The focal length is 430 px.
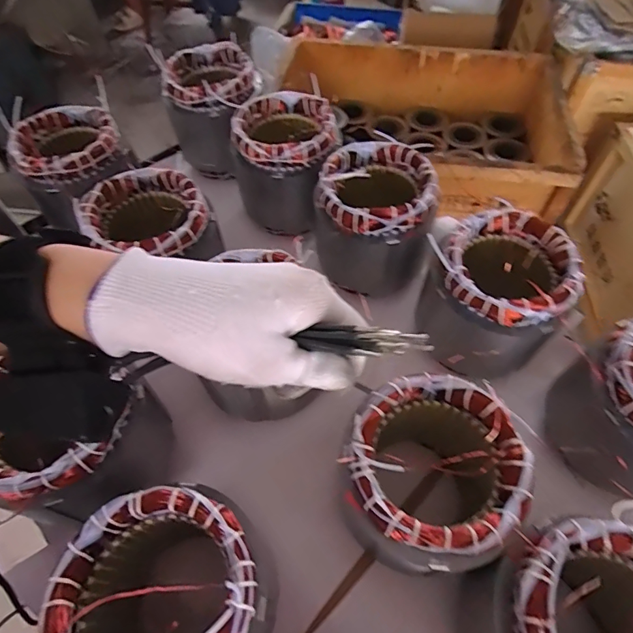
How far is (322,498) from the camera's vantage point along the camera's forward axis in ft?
1.563

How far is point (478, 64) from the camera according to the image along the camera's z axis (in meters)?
1.502

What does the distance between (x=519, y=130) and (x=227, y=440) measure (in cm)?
154.5

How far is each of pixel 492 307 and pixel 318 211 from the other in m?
0.245

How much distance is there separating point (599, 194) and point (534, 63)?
0.501 metres

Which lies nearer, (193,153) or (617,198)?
(193,153)

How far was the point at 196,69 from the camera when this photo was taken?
718 millimetres

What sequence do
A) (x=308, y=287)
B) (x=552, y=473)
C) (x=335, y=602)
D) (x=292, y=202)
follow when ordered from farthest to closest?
(x=292, y=202), (x=552, y=473), (x=335, y=602), (x=308, y=287)

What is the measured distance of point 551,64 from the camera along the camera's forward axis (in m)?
1.459

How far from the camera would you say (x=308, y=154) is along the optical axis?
563mm

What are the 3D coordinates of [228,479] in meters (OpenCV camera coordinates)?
(-0.104, 0.193, 0.505)

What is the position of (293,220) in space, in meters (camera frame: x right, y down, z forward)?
(-0.036, -0.147, 0.659)

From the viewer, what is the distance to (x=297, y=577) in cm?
44.0

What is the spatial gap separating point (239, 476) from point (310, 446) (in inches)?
3.60

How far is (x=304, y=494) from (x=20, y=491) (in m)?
0.272

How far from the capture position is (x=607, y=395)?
0.397 m

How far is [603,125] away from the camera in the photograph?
155.3cm

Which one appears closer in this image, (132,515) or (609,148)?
(132,515)

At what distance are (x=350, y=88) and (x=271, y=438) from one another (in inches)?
53.32

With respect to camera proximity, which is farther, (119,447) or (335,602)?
(335,602)

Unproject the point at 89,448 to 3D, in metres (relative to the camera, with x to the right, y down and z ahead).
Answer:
(-0.180, 0.105, 0.341)

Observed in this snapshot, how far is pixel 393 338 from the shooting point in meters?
0.184

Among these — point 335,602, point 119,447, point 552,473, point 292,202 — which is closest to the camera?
point 119,447
